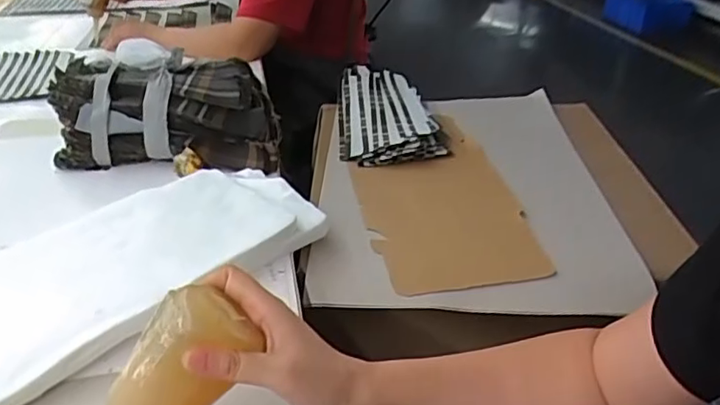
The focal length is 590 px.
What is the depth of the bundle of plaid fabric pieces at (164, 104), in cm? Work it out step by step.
Endpoints: (53, 108), (276, 113)
Real size ~ 30.1 cm
Apparent size = sqrt((276 - 53)**2 + (113 - 108)**2) = 223 px
Distance from the camera = focal length * real size / apparent size = 590 * 30.1 / 223 = 79.6 cm
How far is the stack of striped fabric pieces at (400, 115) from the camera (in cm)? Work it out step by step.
Endpoints: (339, 151), (450, 151)
Real size ~ 17.7 cm
Apparent size = 450 - 339 = 111 px
Distance from the camera = focal length * real size / apparent size = 590 * 17.7 / 111 = 94.1 cm
